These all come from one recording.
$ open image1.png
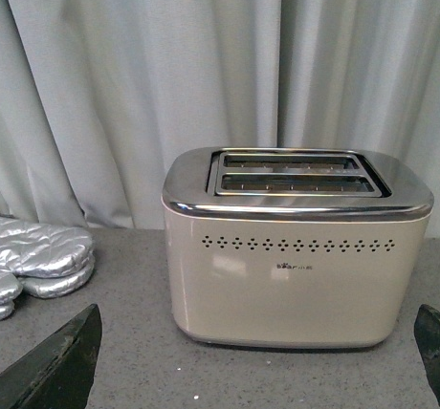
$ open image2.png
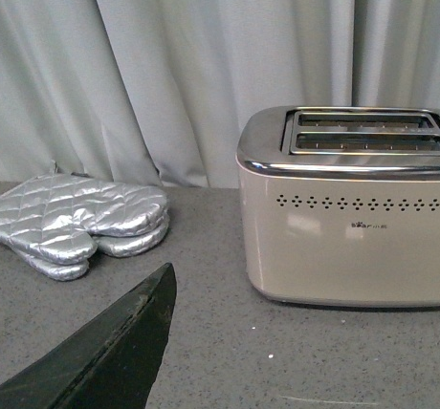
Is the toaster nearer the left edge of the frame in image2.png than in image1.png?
No.
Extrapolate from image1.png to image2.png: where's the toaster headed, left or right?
Right.
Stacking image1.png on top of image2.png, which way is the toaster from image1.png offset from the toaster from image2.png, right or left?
Left.
